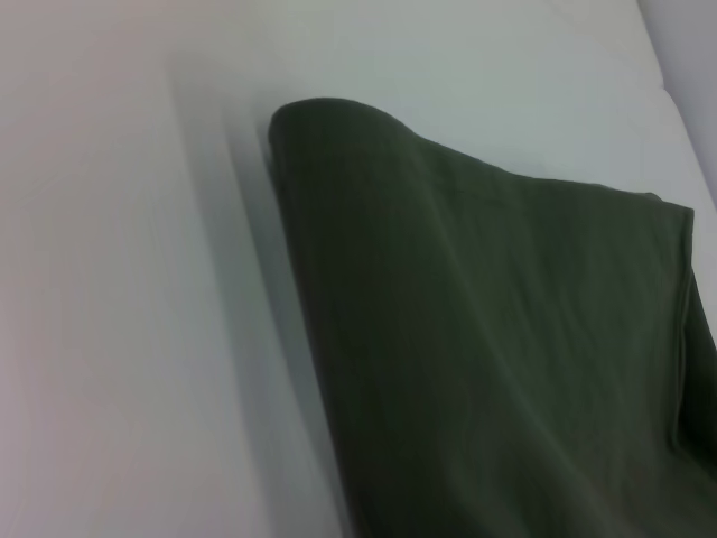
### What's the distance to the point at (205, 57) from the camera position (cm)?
Maybe 22 centimeters.

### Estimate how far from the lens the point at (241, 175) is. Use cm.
That's 21 centimeters.

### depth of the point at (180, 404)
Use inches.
It's roughly 7 inches from the lens.

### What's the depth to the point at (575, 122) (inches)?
Around 18 inches.

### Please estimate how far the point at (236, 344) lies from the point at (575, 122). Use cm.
Estimated: 35 centimeters.

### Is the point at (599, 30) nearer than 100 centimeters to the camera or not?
yep

